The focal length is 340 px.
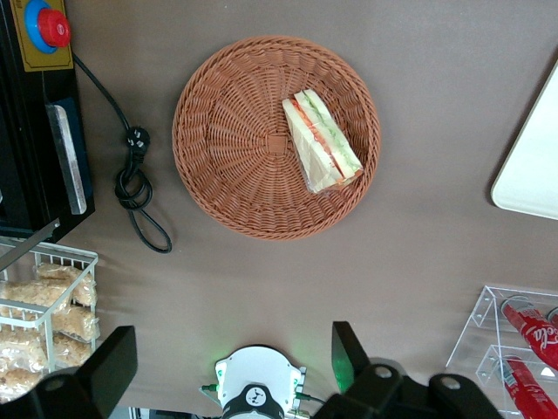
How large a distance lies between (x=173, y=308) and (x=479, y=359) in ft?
2.138

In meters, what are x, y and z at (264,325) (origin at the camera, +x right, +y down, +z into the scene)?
(-0.035, 0.230, 0.699)

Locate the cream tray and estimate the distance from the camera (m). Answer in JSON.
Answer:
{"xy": [532, 167], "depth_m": 0.531}

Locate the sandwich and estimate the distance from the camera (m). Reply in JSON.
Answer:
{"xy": [323, 141], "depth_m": 0.436}

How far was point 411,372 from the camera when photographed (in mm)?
739

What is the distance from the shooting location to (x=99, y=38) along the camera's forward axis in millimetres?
478

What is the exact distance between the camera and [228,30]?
1.532 feet

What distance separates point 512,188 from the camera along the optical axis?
0.547m

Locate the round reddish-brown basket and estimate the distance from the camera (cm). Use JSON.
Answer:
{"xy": [231, 132], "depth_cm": 51.6}

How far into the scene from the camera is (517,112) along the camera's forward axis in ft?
1.632

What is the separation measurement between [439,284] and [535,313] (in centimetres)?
18.4

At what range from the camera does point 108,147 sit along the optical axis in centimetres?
54.7

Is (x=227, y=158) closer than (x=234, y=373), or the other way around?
(x=227, y=158)

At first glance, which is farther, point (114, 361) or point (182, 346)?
point (182, 346)

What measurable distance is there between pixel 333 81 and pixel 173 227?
0.366 metres

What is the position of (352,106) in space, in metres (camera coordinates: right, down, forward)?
(0.100, -0.150, 0.471)

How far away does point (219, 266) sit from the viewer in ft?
2.099

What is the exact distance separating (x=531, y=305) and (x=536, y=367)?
17.5cm

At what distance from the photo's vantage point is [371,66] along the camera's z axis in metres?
0.478

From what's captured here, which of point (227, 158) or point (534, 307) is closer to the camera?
point (227, 158)
